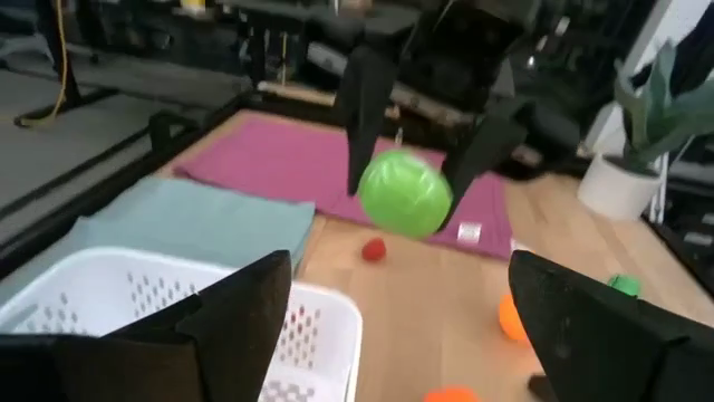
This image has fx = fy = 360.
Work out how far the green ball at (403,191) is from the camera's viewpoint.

Looks like 7.1 in.

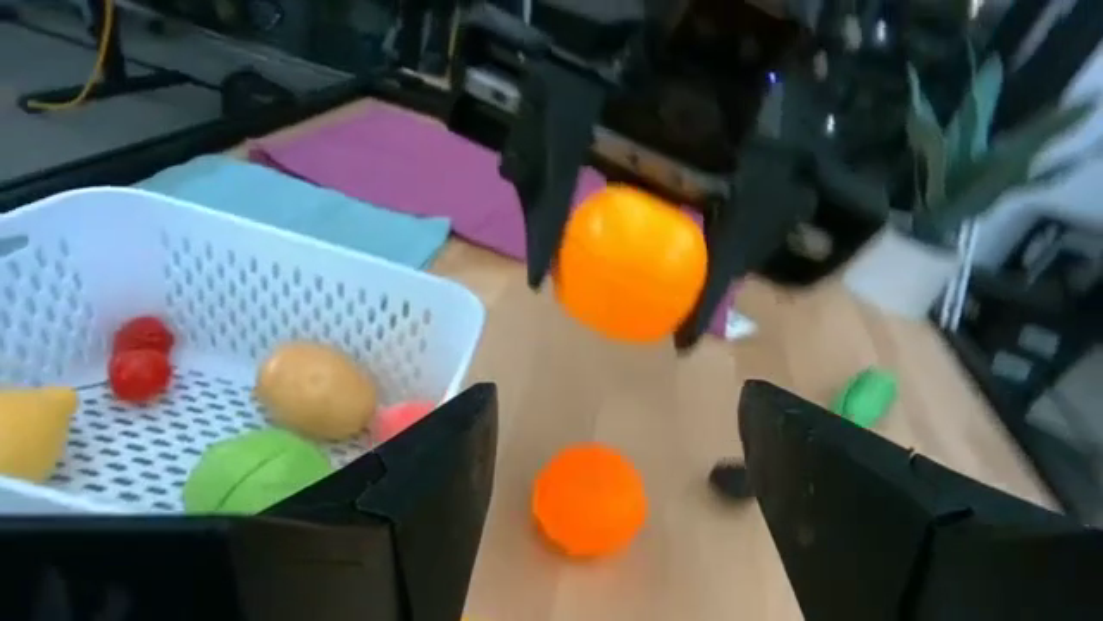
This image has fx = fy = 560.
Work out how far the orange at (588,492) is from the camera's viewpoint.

Looks like 10.0 in.

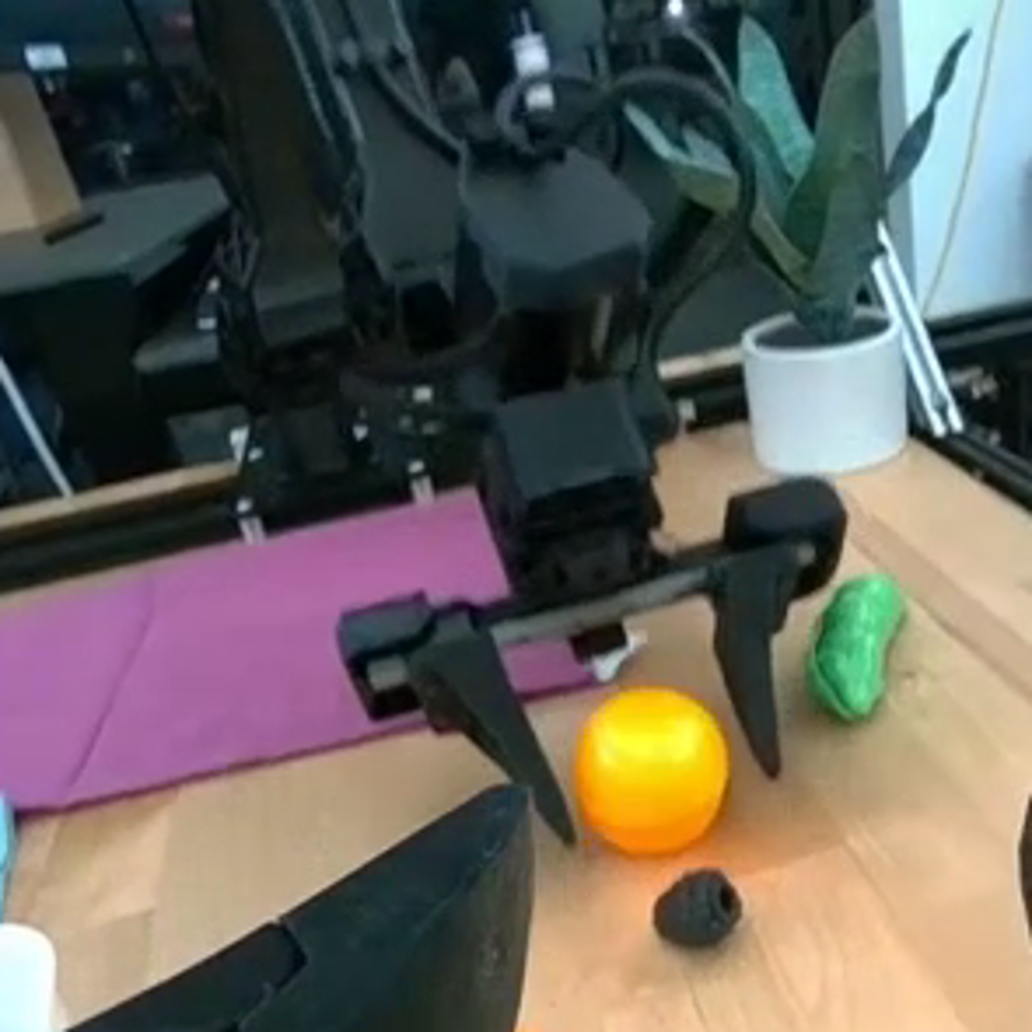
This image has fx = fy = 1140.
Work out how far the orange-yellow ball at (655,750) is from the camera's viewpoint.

Looks like 14.8 in.

